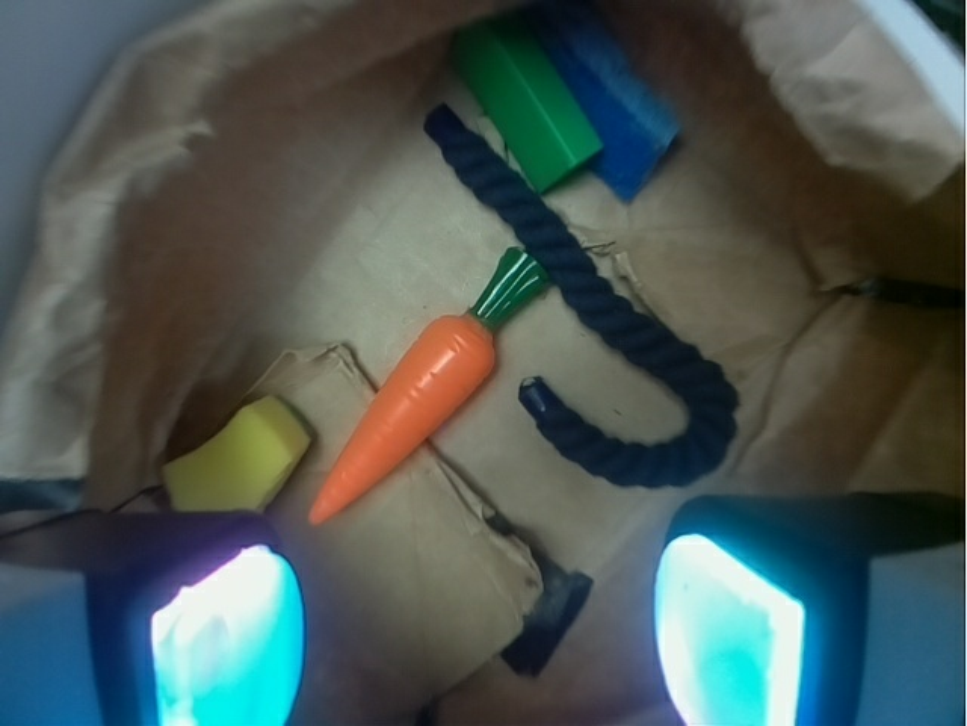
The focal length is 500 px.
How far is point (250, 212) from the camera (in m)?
0.174
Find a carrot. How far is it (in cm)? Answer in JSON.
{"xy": [444, 366], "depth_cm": 17.5}
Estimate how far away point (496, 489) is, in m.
0.202
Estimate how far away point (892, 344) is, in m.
0.145
